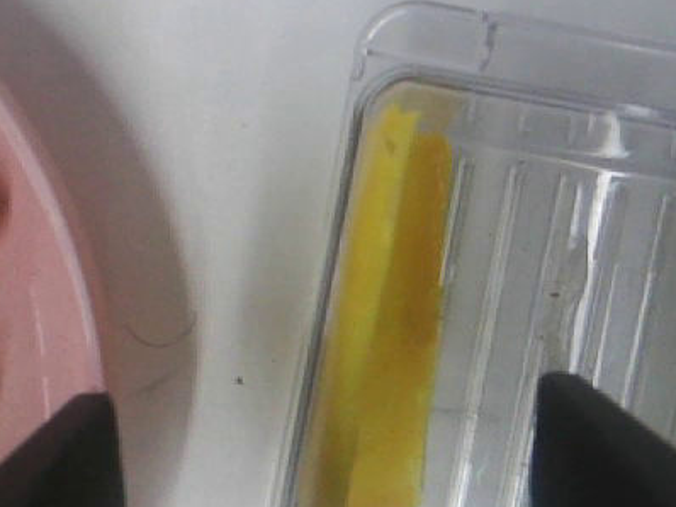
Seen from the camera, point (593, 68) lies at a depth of 18.5 cm.
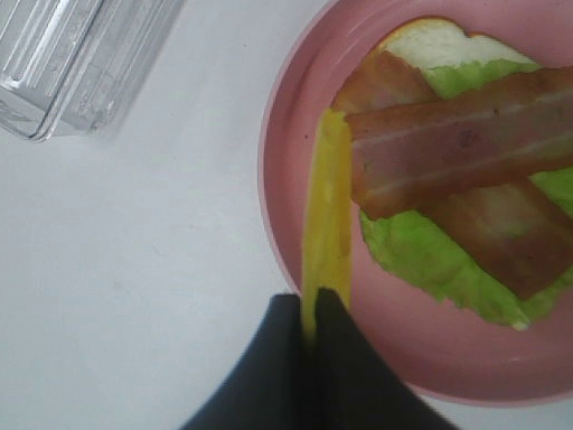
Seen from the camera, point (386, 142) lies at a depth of 24.9 cm.
